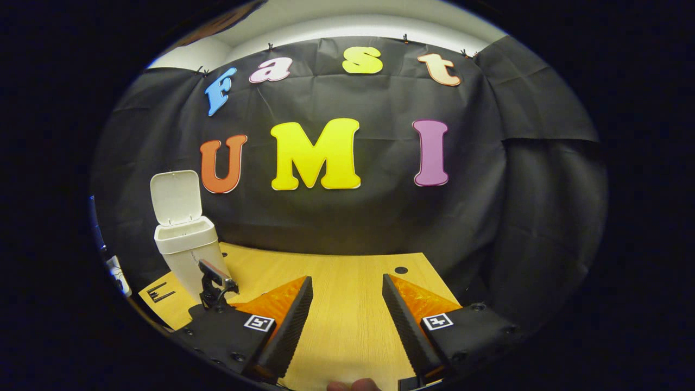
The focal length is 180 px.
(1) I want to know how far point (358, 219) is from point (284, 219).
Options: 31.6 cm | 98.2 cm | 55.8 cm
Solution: 31.6 cm
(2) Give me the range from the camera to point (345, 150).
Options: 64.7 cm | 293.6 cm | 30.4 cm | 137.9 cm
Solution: 64.7 cm
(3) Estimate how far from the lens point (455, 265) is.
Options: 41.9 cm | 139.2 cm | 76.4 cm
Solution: 76.4 cm
